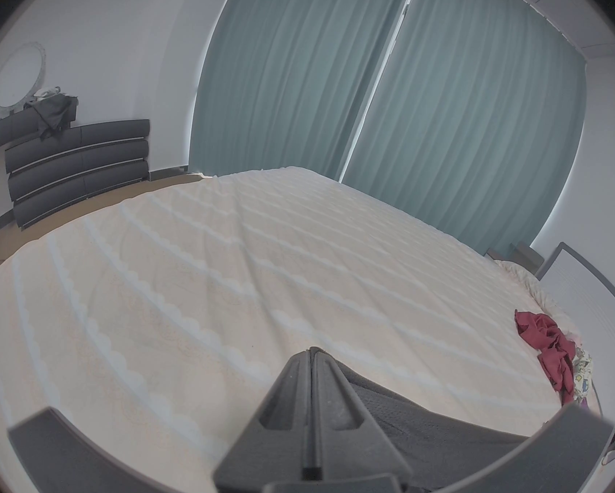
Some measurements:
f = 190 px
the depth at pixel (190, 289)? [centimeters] ~20.3 centimeters.
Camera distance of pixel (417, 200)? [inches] ~51.2 inches.
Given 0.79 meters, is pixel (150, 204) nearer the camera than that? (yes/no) Yes.
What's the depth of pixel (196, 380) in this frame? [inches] ~4.9 inches.
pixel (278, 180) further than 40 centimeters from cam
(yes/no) Yes.
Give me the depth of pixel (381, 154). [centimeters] ~124.2 centimeters.
